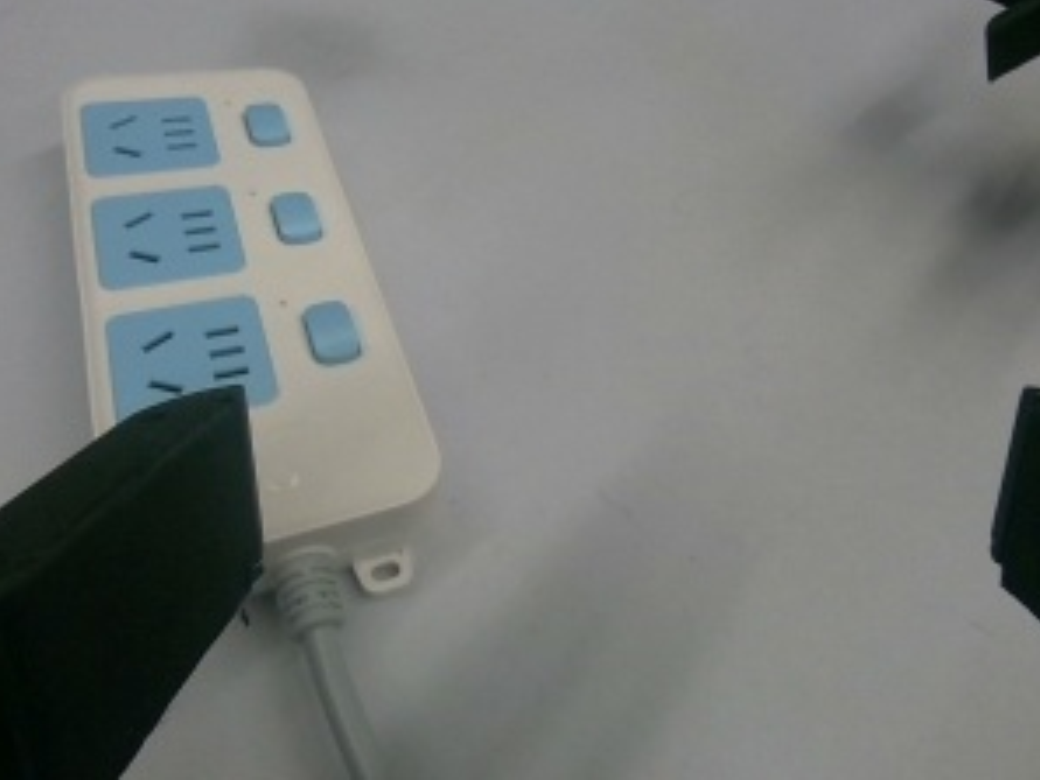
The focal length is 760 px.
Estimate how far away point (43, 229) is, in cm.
22.7
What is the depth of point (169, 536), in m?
0.071
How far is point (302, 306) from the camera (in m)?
0.195
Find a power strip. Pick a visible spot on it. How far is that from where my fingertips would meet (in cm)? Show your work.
Where the fingertips would meet: pixel (621, 411), depth ≈ 11.4 cm
Power strip: pixel (225, 267), depth ≈ 19.6 cm
Ahead = object depth − fingertip depth = 19.6 − 11.4 = 8.2 cm
Right of the fingertips ≈ -9.5 cm
Down from the fingertips ≈ -3.2 cm
Total distance = √(ahead² + right² + down²) = √(8.2² + (-9.5)² + (-3.2)²) = 13.0 cm
